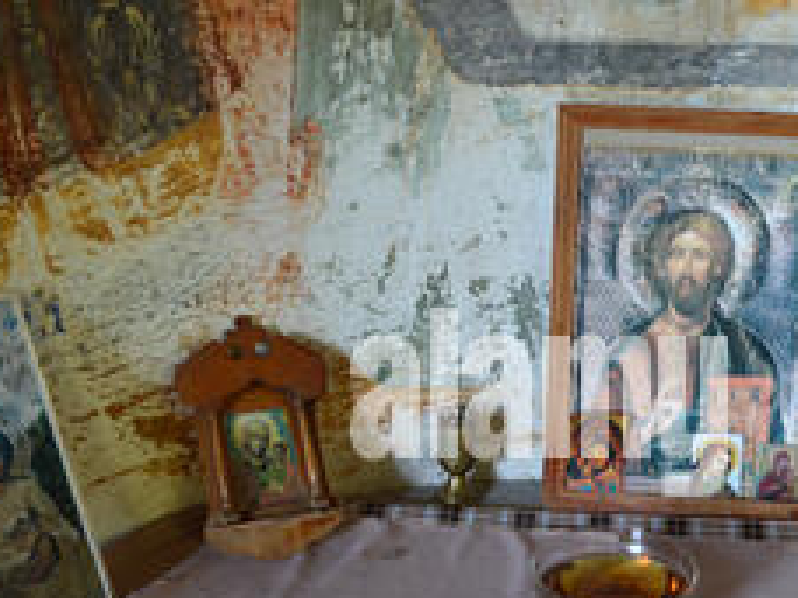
> In three-dimensional space, how far apart are the glass bowl with oil at (614, 589) and the wooden frame at (708, 295)?
[A] 0.3 feet
[B] 0.5 feet
[C] 0.9 feet
[C]
